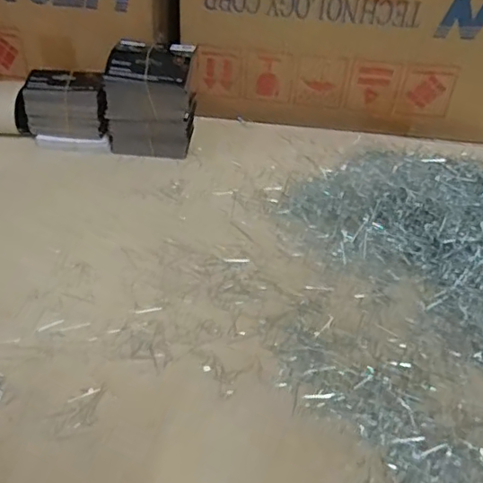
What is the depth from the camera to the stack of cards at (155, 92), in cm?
73.4
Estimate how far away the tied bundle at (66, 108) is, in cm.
77.2
